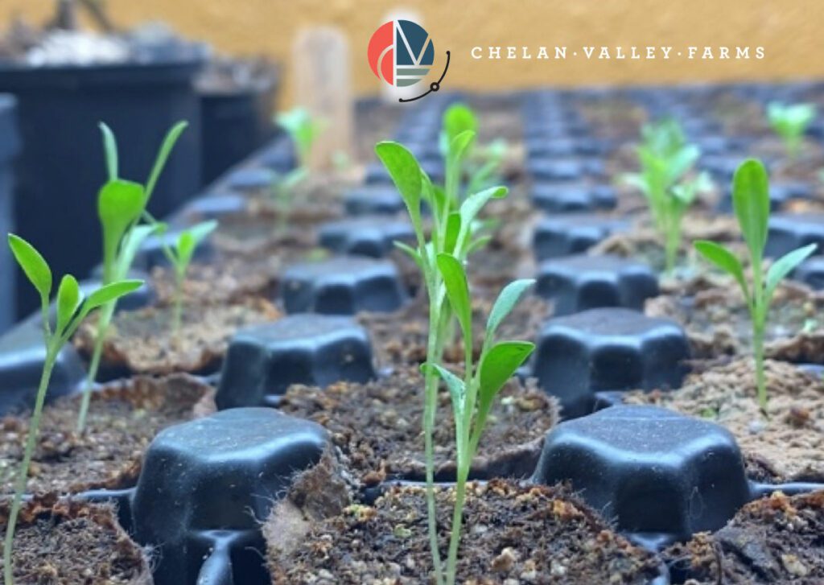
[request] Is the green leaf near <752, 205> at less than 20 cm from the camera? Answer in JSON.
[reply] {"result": false}
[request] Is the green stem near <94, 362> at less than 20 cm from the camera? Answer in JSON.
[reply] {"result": false}
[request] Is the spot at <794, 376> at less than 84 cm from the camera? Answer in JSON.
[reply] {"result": true}
